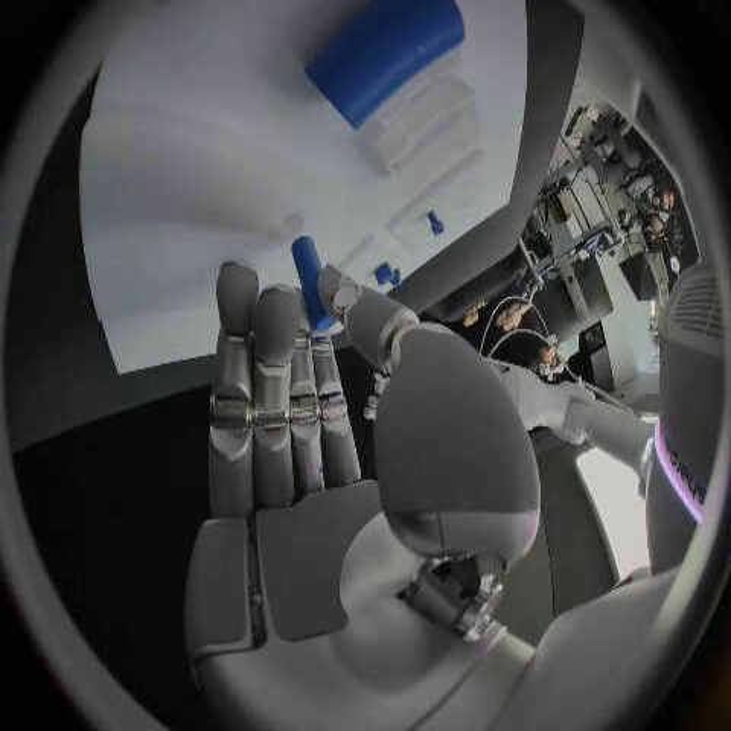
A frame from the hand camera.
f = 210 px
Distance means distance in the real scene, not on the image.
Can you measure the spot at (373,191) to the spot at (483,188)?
Roughly 6.0 inches
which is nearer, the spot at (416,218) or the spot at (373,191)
The spot at (373,191)
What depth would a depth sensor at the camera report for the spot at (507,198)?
Roughly 8.9 inches
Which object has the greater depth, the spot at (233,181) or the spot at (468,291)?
The spot at (468,291)
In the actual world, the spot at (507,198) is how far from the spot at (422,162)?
Roughly 8.4 inches
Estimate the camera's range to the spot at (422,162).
Roughly 5.1 inches
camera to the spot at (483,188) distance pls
Roughly 7.3 inches
